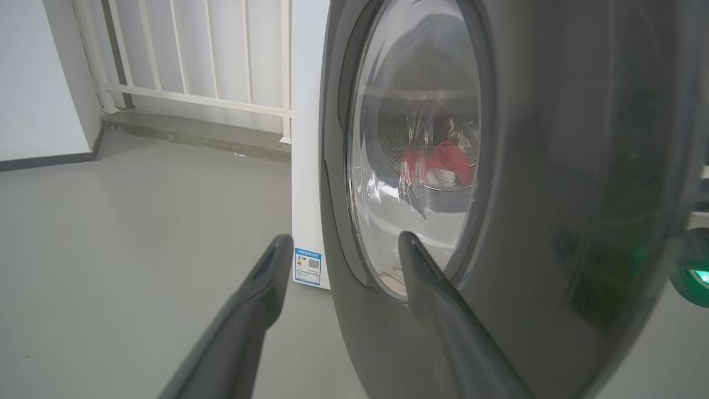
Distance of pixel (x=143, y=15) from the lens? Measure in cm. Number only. 101.4
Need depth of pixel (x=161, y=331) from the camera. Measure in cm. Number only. 57.7
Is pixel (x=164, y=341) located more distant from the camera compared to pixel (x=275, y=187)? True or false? False.
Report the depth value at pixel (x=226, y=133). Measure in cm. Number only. 123.4
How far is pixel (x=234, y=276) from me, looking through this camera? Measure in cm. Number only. 73.3
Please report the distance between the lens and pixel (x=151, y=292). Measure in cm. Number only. 65.9
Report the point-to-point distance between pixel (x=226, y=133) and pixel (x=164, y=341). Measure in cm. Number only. 95.1
